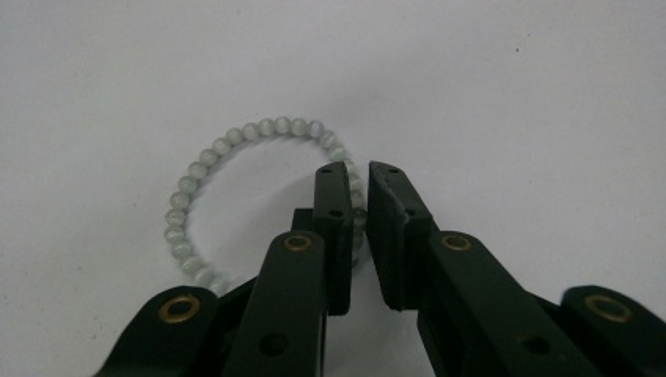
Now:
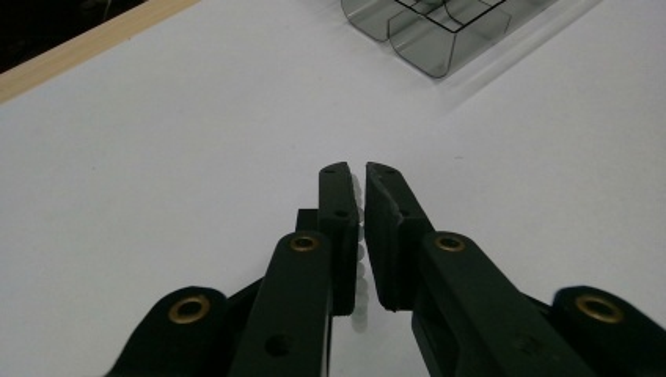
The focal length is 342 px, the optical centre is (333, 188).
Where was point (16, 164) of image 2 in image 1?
out of view
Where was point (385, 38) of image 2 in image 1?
out of view
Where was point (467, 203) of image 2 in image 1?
[648, 54]
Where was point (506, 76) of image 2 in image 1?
out of view
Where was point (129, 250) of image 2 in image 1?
[97, 74]
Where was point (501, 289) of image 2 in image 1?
on the gripper
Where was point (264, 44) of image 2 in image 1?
out of view
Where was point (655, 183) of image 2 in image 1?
out of view
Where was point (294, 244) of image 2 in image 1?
on the gripper
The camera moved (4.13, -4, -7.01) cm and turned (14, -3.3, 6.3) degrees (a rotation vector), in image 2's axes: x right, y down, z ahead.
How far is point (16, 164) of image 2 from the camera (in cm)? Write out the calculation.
Same point in image 1: out of view, so can't triangulate
Depth: about 26.5 cm
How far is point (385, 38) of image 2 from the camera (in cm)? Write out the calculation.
Same point in image 1: out of view, so can't triangulate
Depth: about 27.3 cm
